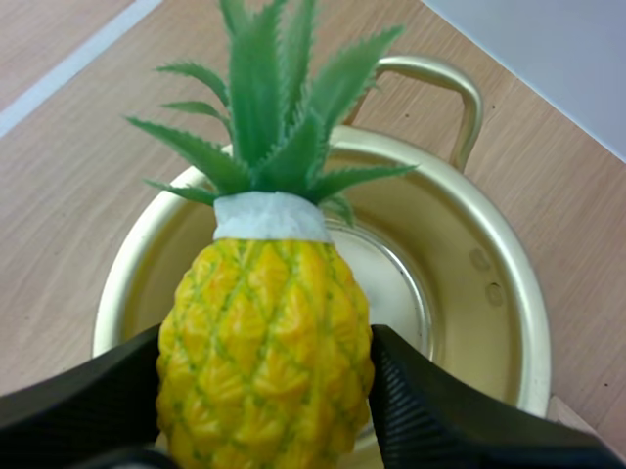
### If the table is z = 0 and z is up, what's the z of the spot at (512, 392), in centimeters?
around 6.8cm

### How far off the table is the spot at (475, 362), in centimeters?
around 4.5cm

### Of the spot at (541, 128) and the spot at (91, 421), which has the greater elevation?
the spot at (91, 421)

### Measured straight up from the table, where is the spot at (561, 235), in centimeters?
around 0.0cm

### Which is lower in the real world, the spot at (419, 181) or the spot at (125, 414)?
the spot at (419, 181)

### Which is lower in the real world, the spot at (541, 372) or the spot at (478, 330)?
the spot at (478, 330)

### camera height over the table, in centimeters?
around 21.0cm

